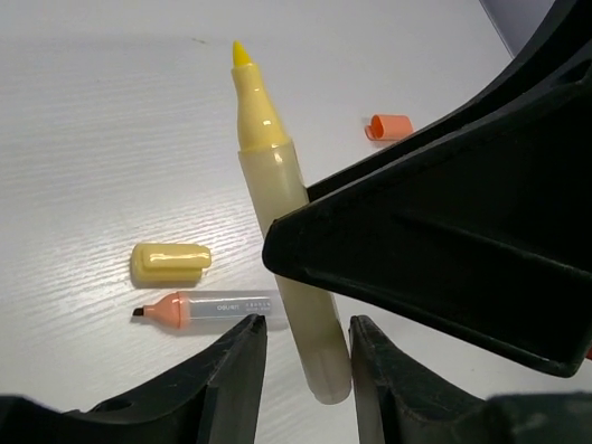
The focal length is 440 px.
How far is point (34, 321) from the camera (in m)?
0.231
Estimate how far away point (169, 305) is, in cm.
25.8
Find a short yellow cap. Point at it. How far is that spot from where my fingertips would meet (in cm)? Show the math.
Where the fingertips would meet: at (305, 322), depth: about 14.9 cm
Short yellow cap: at (157, 263), depth: about 25.8 cm
Ahead = object depth - fingertip depth = 25.8 - 14.9 = 10.9 cm
Right of the fingertips: about -9.2 cm
Down from the fingertips: about -2.3 cm
Distance = sqrt(ahead^2 + right^2 + down^2) = sqrt(10.9^2 + (-9.2)^2 + (-2.3)^2) = 14.4 cm
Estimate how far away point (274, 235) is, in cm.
10.8
